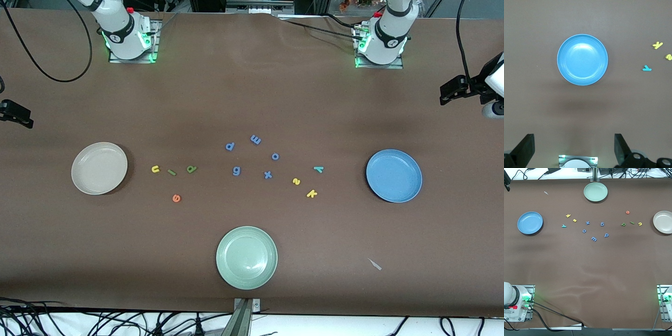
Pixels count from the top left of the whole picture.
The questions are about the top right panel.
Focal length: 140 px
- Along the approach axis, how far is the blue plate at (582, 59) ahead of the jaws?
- The approach depth from the fingertips to the blue plate at (582, 59) is about 390 mm.
